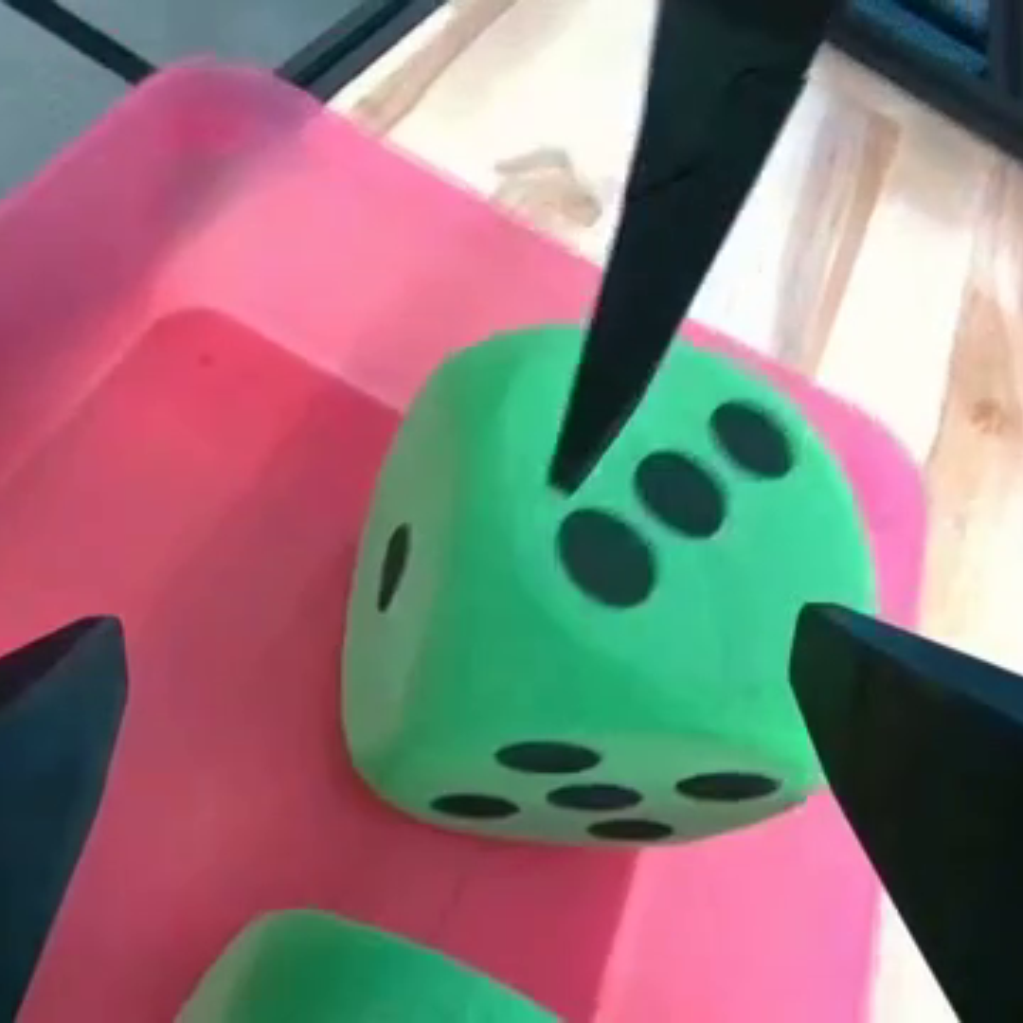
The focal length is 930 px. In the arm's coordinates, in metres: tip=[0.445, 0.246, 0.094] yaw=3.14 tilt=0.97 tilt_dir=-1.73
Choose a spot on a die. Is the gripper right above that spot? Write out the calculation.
Die: at (572, 714)
Going straight down, the gripper lands at: (338, 858)
Offset right in the picture: about 0.022 m
Offset up in the picture: about 0.006 m
Picture right, in the arm's axes = (cos(yaw), sin(yaw)) = (cos(3.14), sin(3.14)) = (-1.000, 0.002)
Picture up, in the arm's axes = (-sin(yaw), cos(yaw)) = (-0.002, -1.000)
Move = offset right * picture right + offset up * picture up = 0.022 * (-1.000, 0.002) + 0.006 * (-0.002, -1.000) = (-0.022, -0.006) m
Target = tip + move = (0.445, 0.246) + (-0.022, -0.006) = (0.423, 0.240) m
Distance to move = sqrt((-0.022)^2 + (-0.006)^2) = 0.023 m
Lined up (within 0.02 m)? 0.023 >= 0.02, so no
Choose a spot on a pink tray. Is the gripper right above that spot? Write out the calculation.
Pink tray: at (78, 441)
Going straight down, the gripper lands at: (338, 858)
Offset right in the picture: about -0.067 m
Offset up in the picture: about 0.089 m
Picture right, in the arm's axes = (cos(yaw), sin(yaw)) = (cos(3.14), sin(3.14)) = (-1.000, 0.002)
Picture up, in the arm's axes = (-sin(yaw), cos(yaw)) = (-0.002, -1.000)
Move = offset right * picture right + offset up * picture up = -0.067 * (-1.000, 0.002) + 0.089 * (-0.002, -1.000) = (0.067, -0.089) m
Target = tip + move = (0.445, 0.246) + (0.067, -0.089) = (0.512, 0.157) m
Distance to move = sqrt(0.067^2 + (-0.089)^2) = 0.111 m
Lined up (within 0.02 m)? 0.111 >= 0.02, so no
